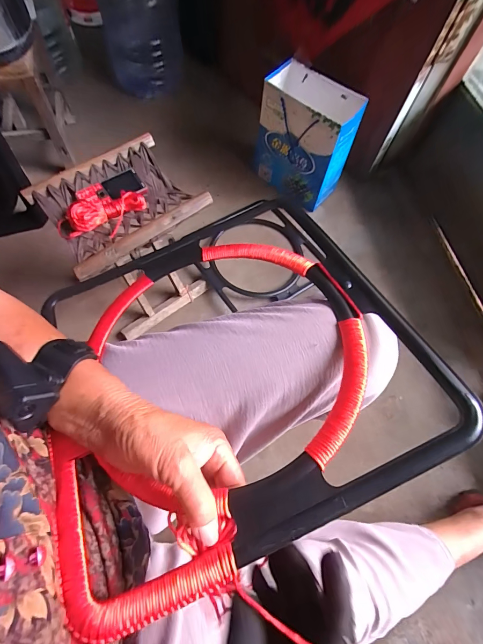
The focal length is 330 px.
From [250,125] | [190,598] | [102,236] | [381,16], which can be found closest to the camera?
[190,598]

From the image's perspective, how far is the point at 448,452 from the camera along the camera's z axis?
238 mm

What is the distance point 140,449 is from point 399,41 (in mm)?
1002

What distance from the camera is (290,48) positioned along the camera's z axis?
1.013m

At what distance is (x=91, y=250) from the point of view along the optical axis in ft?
1.857

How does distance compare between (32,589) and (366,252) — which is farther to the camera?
(366,252)

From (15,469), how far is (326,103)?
0.988m

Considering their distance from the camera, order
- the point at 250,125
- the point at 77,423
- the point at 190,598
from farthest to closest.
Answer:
1. the point at 250,125
2. the point at 77,423
3. the point at 190,598

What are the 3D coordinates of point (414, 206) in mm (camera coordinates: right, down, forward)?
(554, -372, 1098)

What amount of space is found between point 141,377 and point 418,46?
92.3 centimetres

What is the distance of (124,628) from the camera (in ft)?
0.694

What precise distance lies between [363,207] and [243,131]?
64.3 centimetres

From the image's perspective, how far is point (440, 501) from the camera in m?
0.722

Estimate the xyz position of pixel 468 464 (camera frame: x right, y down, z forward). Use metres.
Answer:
(0.500, 0.317, 0.751)

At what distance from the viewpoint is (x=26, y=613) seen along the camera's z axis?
185 mm

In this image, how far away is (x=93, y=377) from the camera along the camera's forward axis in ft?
0.856

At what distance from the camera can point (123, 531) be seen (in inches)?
10.61

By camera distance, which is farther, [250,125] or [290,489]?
[250,125]

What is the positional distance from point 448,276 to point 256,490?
2.737 feet

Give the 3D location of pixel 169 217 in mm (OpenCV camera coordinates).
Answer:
(-134, -188, 595)

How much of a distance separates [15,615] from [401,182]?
49.21 inches

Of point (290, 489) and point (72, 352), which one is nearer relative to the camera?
point (290, 489)

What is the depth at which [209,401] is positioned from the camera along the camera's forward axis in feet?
0.959
